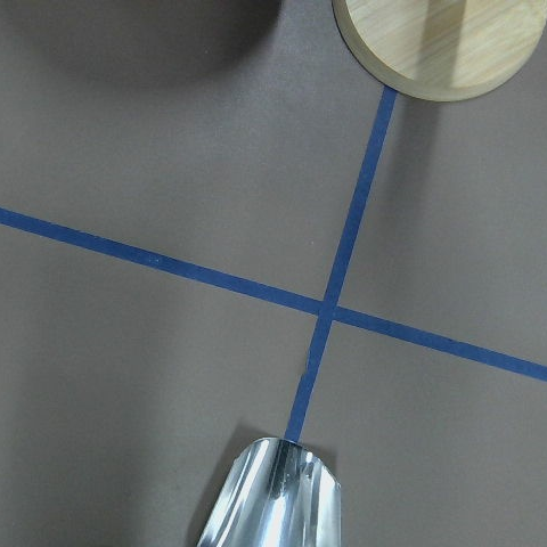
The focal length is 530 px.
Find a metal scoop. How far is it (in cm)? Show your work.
Location: (278, 500)
Opposite edges: (220, 492), (339, 492)
Span in the image = 339 - 220 = 119 px
Physical span ≈ 7.6 cm
Distance = focal length * physical span / span in the image = 530 * 7.6 / 119 = 33.8 cm
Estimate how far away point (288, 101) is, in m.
0.357
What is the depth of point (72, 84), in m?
0.349
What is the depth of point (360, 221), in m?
0.356
